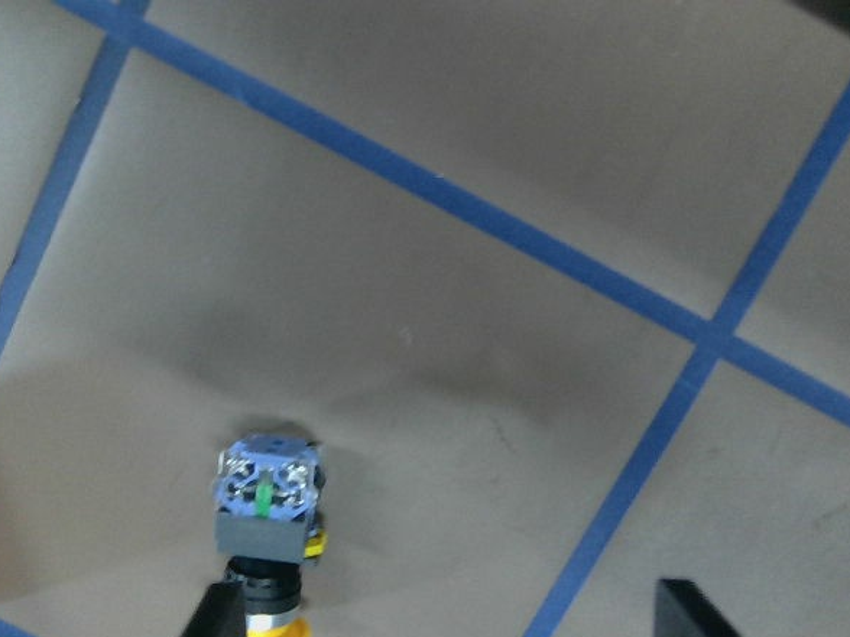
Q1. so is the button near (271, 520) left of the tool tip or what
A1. yes

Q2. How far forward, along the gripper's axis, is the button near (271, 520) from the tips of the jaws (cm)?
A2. That'd be 6.7 centimetres.

